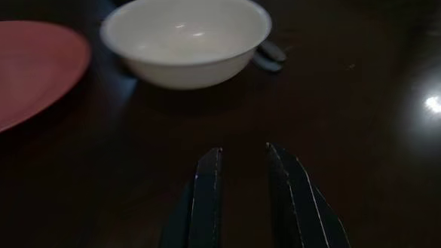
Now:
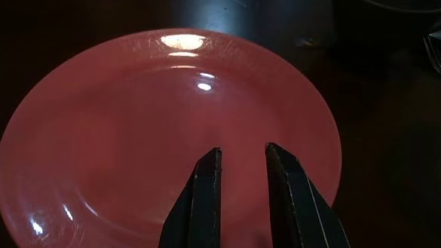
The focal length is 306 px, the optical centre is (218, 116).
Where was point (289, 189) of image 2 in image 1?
on the gripper
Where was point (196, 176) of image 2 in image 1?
on the gripper
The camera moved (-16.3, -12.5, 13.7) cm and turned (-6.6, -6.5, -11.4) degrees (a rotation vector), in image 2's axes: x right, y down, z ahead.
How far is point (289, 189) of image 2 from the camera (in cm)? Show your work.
Match in image 1: it moves with the camera, so can't triangulate
Depth ≈ 8.0 cm
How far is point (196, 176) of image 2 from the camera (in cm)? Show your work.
Match in image 1: it moves with the camera, so can't triangulate
Depth ≈ 8.8 cm
